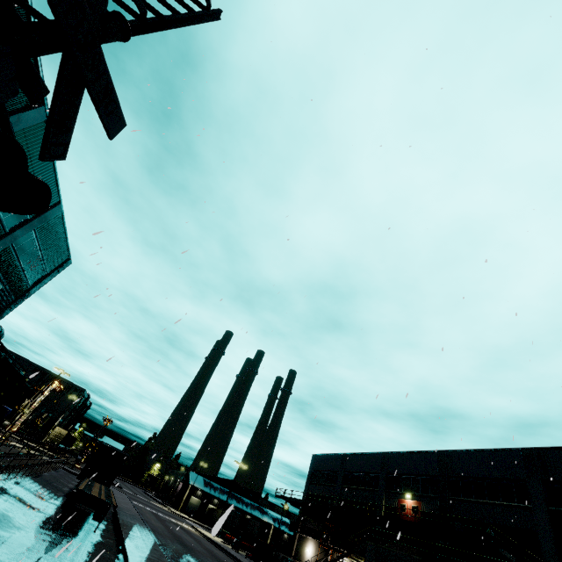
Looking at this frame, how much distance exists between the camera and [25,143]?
1609cm

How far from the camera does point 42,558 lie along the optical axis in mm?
9453

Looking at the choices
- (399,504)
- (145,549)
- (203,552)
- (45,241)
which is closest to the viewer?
(145,549)

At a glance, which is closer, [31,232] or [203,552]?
[31,232]

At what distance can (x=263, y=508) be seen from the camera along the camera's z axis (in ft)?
250

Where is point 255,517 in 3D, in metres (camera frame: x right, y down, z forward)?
(-6.66, 62.95, 74.75)

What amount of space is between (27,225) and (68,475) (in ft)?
108

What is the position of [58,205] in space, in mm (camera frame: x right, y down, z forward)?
(-16883, -5761, 21312)

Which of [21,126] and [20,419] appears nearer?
[21,126]

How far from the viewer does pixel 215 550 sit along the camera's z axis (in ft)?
102

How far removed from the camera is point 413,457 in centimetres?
3206

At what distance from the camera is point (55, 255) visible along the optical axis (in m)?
25.2

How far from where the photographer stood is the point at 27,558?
8938mm

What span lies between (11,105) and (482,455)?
42777mm

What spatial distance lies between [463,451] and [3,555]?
111 feet

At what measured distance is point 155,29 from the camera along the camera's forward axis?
423 centimetres

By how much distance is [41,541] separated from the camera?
10828 mm

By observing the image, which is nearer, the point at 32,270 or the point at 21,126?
the point at 21,126

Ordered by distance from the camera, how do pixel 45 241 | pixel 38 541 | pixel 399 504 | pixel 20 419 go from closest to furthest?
pixel 38 541 → pixel 45 241 → pixel 399 504 → pixel 20 419

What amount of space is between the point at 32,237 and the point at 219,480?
77819 mm

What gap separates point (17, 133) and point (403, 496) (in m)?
44.4

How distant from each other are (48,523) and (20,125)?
2006cm

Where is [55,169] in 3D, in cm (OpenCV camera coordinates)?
(-1522, -750, 1898)
